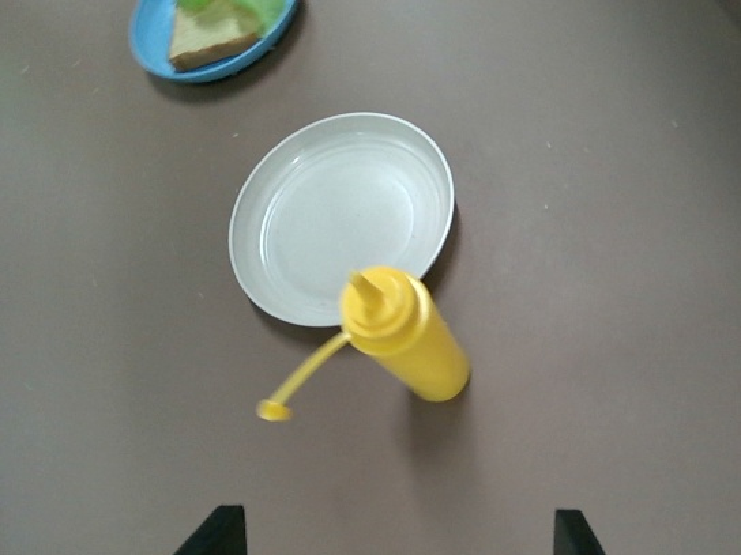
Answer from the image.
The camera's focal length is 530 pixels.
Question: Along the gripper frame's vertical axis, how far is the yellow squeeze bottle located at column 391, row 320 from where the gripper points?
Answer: 53 millimetres up

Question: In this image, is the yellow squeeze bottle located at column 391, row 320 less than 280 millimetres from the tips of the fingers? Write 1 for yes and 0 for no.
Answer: 1

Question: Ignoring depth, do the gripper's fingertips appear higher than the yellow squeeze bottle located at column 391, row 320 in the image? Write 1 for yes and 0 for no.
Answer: 0

